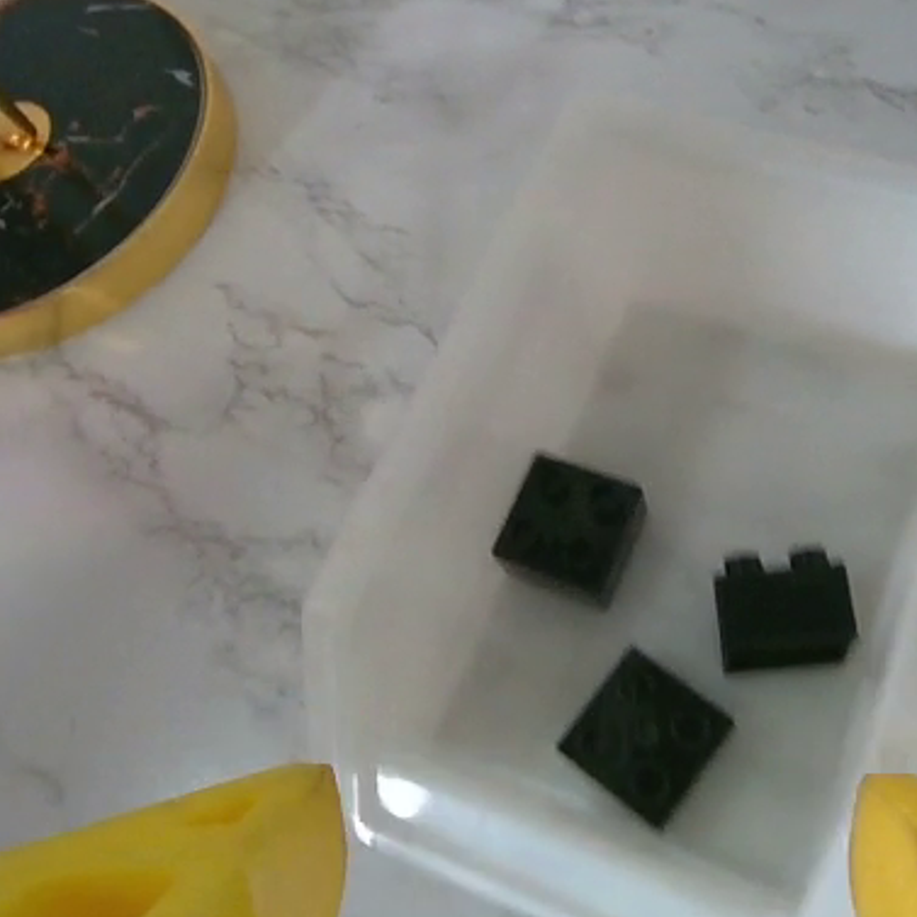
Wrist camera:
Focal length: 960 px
<question>Which way, right or left, would I slide the gripper in a photo edit to move it toward the square black brick located at (784, 619)?</question>
<answer>Right</answer>
<question>Suppose the square black brick located at (784, 619) is slid to the right in the camera's view while the gripper stays still. Relative to the gripper, is the square black brick located at (784, 619) moving away from it or toward it?</question>
<answer>Away from it</answer>
<question>If the image were rotated by four quarter turns, would the square black lego located at (645, 735) sit on the right or left?</question>
<answer>Right</answer>
